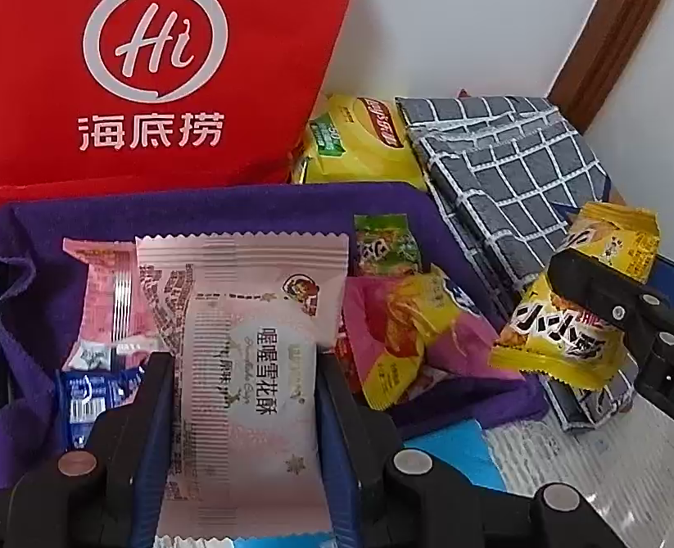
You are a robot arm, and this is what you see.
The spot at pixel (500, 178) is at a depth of 48.7 centimetres.
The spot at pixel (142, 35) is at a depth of 24.1 centimetres.
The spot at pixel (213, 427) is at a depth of 10.4 centimetres.
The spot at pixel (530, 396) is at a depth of 33.9 centimetres.
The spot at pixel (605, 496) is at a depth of 33.7 centimetres.
